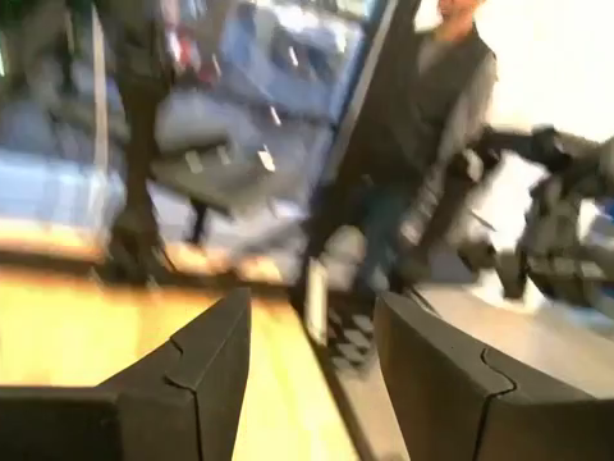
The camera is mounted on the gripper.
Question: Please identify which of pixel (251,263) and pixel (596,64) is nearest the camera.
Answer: pixel (251,263)

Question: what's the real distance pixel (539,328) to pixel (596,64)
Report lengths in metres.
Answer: 1.57

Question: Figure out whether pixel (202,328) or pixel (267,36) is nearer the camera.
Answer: pixel (202,328)

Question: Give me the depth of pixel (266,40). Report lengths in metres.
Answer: 2.74

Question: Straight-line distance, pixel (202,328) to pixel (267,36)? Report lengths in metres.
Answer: 2.96

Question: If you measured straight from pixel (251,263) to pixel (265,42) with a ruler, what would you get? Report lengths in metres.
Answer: 2.32

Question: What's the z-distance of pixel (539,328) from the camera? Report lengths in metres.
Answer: 2.59

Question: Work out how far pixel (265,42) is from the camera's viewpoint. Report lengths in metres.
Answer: 2.74

